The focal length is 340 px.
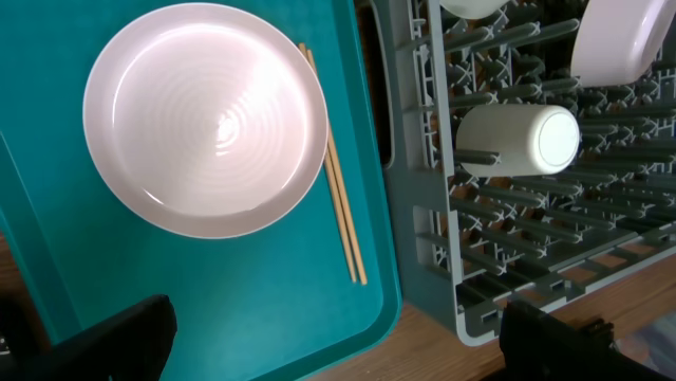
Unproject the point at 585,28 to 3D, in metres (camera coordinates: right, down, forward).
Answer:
(0.222, -0.148, 0.306)

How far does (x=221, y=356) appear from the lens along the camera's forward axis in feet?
1.07

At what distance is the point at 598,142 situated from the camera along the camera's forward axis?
17.53 inches

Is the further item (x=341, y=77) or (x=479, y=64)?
(x=479, y=64)

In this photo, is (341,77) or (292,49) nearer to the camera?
(292,49)

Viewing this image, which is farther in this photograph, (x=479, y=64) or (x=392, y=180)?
(x=479, y=64)

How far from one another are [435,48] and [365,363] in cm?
33.1

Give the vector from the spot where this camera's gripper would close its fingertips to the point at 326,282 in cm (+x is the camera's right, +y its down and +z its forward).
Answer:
(-1.2, 5.9, 25.9)

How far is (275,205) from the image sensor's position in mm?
311

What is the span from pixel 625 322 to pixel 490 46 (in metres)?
0.54

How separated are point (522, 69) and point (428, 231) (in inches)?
8.95

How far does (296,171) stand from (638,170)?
436 mm

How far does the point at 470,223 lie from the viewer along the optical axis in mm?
397

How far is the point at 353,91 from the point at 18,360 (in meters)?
0.34

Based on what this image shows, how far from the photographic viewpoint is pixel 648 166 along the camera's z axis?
43.8 cm

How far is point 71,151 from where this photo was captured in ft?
0.86

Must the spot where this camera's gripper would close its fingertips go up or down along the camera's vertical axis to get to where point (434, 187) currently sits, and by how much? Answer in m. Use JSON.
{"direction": "up", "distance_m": 0.037}

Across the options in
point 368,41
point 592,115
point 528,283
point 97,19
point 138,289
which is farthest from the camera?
point 592,115

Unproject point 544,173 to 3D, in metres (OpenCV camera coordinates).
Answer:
(0.175, -0.016, 0.290)

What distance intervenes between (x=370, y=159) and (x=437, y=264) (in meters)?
0.12

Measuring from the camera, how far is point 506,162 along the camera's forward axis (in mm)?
300

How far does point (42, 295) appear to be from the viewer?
0.849 ft

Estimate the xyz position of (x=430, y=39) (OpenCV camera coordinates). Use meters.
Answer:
(0.067, -0.111, 0.250)

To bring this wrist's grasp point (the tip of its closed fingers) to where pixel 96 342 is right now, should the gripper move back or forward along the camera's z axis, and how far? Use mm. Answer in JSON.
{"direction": "back", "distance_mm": 29}

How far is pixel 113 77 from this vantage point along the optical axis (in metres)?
0.25

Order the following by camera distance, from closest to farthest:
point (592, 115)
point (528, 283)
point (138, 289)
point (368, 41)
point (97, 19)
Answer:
1. point (97, 19)
2. point (138, 289)
3. point (368, 41)
4. point (528, 283)
5. point (592, 115)

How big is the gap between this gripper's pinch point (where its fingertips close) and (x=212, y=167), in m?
0.23
